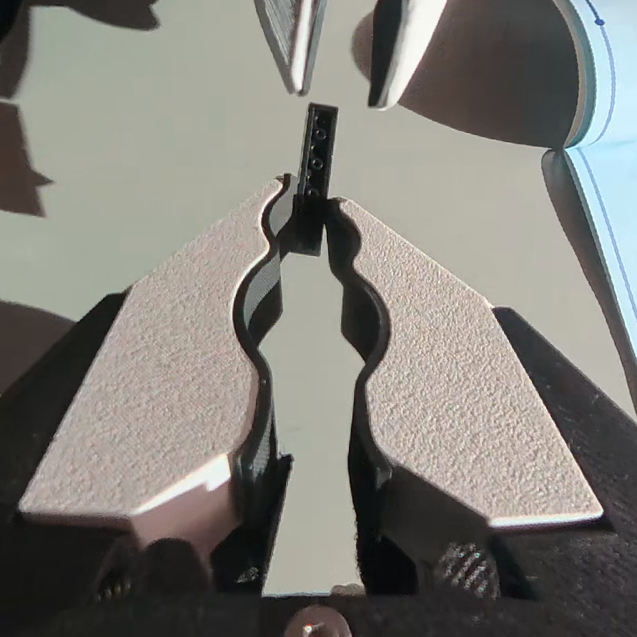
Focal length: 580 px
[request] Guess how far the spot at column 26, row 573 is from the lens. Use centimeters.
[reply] Somewhere near 6.2 cm.
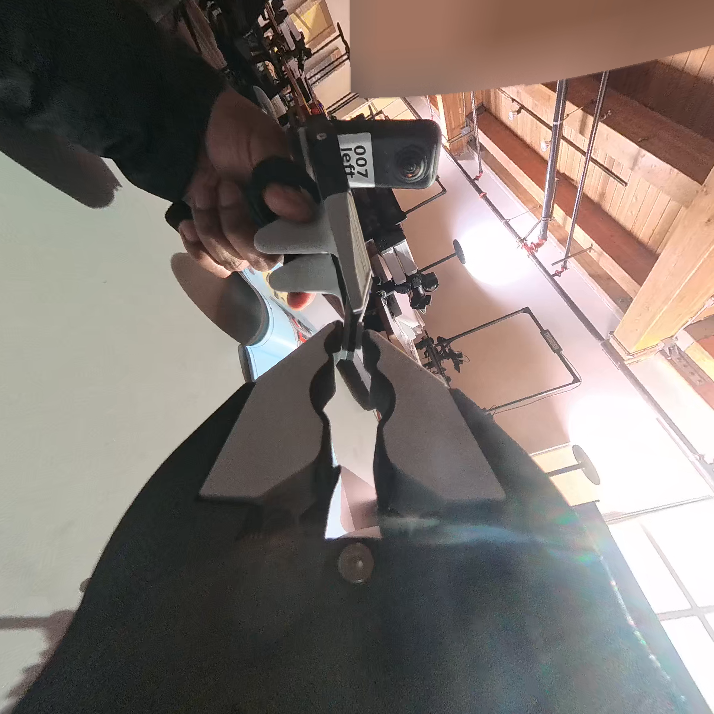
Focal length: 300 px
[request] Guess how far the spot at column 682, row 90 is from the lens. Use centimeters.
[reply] Somewhere near 231.7 cm.
